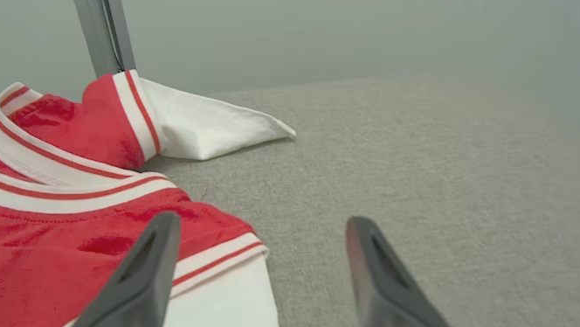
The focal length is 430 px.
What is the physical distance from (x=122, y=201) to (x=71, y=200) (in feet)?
0.088

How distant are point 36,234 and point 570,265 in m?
0.268

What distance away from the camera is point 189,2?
0.647 m

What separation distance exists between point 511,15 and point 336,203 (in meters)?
0.621

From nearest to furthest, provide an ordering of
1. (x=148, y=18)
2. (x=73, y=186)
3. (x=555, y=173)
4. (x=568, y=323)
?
1. (x=568, y=323)
2. (x=73, y=186)
3. (x=555, y=173)
4. (x=148, y=18)

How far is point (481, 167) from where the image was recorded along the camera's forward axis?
0.291 m

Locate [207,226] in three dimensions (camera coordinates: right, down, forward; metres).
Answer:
(-0.043, 0.033, 0.221)

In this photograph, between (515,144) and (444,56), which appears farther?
(444,56)

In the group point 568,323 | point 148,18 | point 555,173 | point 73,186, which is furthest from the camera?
point 148,18

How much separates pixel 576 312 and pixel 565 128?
0.655 ft

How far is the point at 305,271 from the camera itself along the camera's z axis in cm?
20.7

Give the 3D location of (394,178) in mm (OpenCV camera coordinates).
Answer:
(66, 10, 277)

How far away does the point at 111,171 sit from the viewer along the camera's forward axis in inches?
9.75

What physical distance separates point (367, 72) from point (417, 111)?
38.4 centimetres

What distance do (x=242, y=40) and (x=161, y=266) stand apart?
63.9cm

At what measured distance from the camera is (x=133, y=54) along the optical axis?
0.667 meters

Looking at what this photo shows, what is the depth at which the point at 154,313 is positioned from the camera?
8.1 centimetres

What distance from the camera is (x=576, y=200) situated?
262 millimetres

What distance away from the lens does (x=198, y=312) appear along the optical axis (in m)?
0.181

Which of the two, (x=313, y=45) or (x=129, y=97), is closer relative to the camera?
(x=129, y=97)

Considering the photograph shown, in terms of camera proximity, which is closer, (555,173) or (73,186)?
(73,186)

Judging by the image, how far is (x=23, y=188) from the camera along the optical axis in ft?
0.728

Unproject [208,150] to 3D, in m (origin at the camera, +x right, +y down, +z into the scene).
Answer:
(-0.056, -0.009, 0.294)
